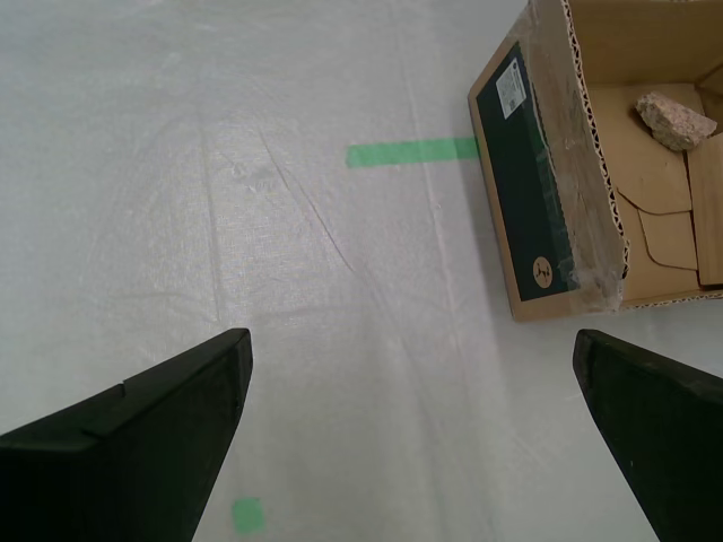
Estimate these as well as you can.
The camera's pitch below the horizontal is 75°.
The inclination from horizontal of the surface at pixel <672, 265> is 9°.
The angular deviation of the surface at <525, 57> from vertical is 18°.
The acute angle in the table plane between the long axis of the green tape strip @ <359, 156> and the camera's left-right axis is 10°.
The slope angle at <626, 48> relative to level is 90°.
